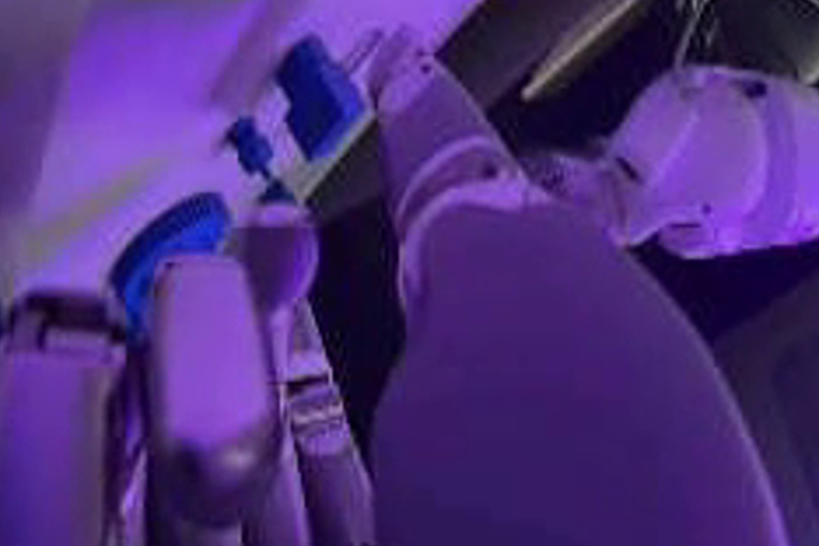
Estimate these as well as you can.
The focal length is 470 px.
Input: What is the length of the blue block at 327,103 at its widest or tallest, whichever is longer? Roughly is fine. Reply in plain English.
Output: Measured end to end, the blue block at 327,103 is approximately 29mm.
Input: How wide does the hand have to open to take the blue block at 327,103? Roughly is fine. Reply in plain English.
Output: To fit around the blue block at 327,103, the fingers should spread 21mm.
